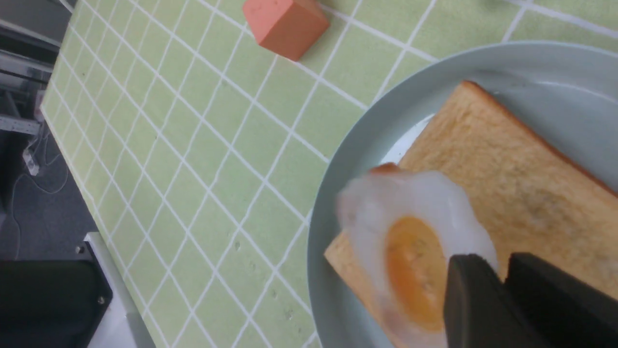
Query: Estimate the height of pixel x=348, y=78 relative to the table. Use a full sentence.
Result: Pixel x=348, y=78 is 0.0 inches above the table.
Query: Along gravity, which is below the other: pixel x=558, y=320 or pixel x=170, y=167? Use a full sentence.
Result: Of pixel x=558, y=320 and pixel x=170, y=167, pixel x=170, y=167 is lower.
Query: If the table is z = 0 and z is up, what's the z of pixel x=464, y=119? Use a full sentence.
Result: Pixel x=464, y=119 is 0.7 inches above the table.
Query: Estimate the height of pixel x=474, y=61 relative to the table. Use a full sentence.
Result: Pixel x=474, y=61 is 0.6 inches above the table.
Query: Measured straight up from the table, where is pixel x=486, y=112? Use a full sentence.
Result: Relative to the table, the height of pixel x=486, y=112 is 0.7 inches.
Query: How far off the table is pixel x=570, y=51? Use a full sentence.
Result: Relative to the table, the height of pixel x=570, y=51 is 0.7 inches.
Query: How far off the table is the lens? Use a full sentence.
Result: The lens's height over the table is 8.2 inches.
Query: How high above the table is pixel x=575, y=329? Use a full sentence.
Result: Pixel x=575, y=329 is 4.3 inches above the table.
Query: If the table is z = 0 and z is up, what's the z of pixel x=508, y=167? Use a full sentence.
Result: Relative to the table, the height of pixel x=508, y=167 is 0.7 inches.
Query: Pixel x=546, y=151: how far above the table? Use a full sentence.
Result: Pixel x=546, y=151 is 0.7 inches above the table.
